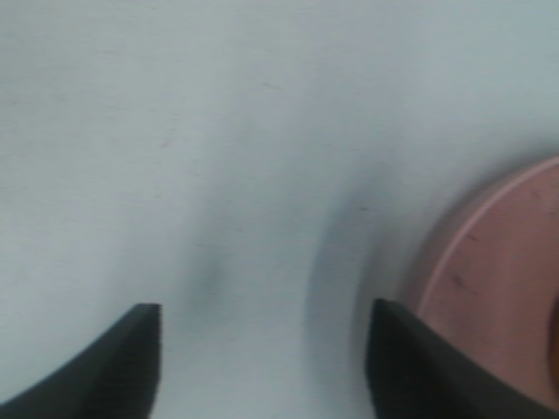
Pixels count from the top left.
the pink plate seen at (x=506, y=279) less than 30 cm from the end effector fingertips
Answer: yes
